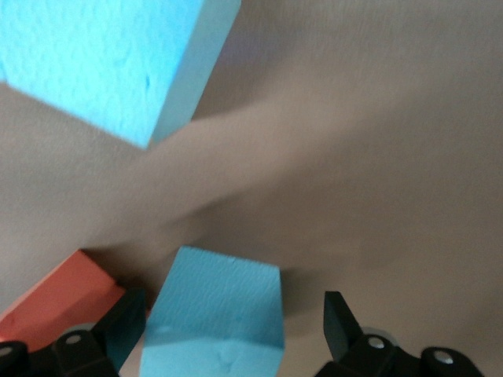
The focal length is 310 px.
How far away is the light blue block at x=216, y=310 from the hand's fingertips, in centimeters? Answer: 3.0 centimeters
